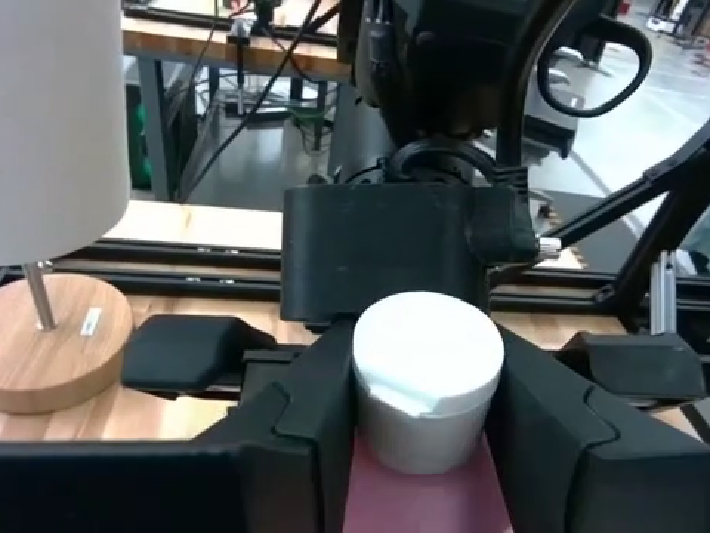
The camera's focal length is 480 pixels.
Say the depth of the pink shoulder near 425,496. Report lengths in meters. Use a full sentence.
Seen from the camera, the pink shoulder near 425,496 lies at a depth of 0.089 meters.
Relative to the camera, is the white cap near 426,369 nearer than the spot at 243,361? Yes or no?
yes
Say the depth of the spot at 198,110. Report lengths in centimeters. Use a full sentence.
The spot at 198,110 sits 238.5 centimeters from the camera.
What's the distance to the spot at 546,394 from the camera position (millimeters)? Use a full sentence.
The distance from the camera to the spot at 546,394 is 71 millimeters.
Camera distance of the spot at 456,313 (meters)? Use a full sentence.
The camera sees the spot at 456,313 at a depth of 0.091 meters.
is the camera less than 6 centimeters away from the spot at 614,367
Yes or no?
no
